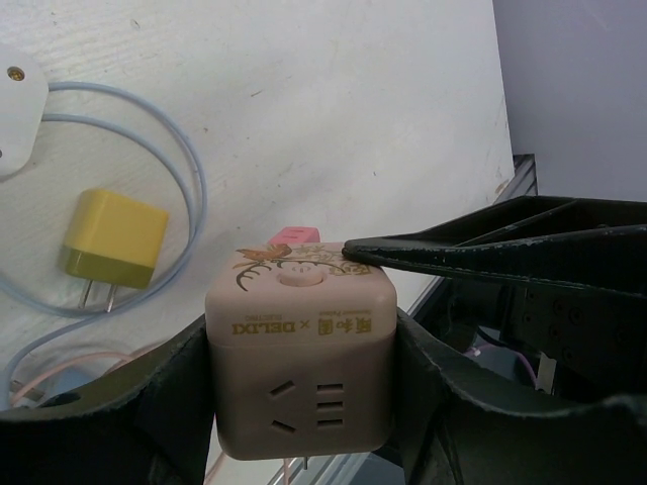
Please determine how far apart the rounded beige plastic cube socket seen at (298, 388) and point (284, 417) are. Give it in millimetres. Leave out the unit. 10
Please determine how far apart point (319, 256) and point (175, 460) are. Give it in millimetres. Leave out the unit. 73
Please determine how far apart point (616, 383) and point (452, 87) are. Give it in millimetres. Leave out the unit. 405
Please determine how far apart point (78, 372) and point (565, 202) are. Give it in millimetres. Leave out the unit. 239
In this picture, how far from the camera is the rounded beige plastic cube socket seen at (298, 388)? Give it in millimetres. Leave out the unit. 111
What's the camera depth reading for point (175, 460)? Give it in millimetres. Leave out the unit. 86
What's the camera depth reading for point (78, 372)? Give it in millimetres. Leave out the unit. 204
